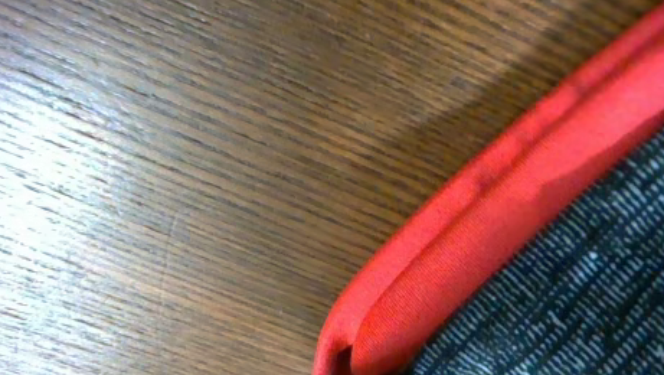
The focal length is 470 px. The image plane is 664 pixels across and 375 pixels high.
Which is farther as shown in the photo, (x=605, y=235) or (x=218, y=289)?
(x=218, y=289)

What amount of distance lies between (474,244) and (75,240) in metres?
0.077

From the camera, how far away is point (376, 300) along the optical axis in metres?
0.083

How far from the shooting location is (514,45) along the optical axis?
0.068 m

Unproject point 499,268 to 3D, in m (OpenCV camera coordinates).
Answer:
(0.029, 0.014, 0.078)

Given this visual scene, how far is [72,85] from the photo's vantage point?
0.271 ft

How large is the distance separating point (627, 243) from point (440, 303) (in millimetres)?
33

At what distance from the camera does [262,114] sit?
79mm

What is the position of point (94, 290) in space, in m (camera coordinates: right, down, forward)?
(-0.050, 0.022, 0.102)

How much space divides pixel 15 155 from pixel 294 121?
2.08 inches

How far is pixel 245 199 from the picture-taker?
87mm

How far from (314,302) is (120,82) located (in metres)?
0.053

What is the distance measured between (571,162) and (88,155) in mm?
82

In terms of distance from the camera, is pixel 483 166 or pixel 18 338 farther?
pixel 18 338

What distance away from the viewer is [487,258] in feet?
0.251

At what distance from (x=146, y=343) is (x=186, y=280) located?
0.022 m

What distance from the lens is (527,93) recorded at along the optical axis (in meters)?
0.070

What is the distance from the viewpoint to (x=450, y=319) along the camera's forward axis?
82 millimetres

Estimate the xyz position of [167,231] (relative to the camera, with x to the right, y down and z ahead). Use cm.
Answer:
(-3.1, 0.9, 9.3)

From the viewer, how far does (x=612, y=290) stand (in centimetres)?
7.6

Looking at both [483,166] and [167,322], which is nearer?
[483,166]
